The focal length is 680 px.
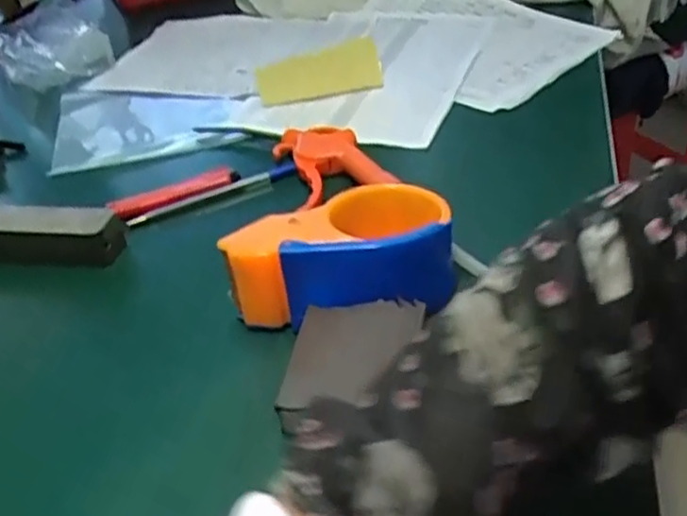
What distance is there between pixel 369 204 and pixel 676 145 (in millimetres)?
1667

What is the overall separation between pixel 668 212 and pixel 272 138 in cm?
44.1

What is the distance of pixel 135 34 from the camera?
1.041 metres

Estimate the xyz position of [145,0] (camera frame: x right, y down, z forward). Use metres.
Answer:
(-0.287, -0.373, 0.990)

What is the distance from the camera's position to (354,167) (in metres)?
0.548

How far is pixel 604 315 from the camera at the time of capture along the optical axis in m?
0.228

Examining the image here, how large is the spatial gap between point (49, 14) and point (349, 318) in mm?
773

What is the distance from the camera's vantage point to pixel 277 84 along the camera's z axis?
66.1 cm

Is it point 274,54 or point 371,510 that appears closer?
point 371,510

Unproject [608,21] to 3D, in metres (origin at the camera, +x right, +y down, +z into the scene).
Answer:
(0.313, -0.280, 0.808)

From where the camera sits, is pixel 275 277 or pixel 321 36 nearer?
pixel 275 277

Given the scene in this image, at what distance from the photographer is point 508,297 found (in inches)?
9.53

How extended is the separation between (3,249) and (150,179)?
0.195 meters

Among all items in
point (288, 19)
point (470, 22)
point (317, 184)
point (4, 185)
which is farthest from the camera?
point (288, 19)

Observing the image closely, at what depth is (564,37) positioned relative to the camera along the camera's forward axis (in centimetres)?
76.5

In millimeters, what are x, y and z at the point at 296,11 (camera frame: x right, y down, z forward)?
(-61, -320, 890)

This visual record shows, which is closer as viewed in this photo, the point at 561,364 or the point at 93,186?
the point at 561,364

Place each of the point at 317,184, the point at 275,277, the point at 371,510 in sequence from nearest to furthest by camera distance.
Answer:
the point at 371,510 → the point at 275,277 → the point at 317,184

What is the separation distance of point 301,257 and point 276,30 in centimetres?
63.2

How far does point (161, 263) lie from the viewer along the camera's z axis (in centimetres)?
51.2

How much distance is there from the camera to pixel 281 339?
0.421m

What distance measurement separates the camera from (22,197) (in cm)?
66.5

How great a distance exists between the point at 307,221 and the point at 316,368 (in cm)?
9.7
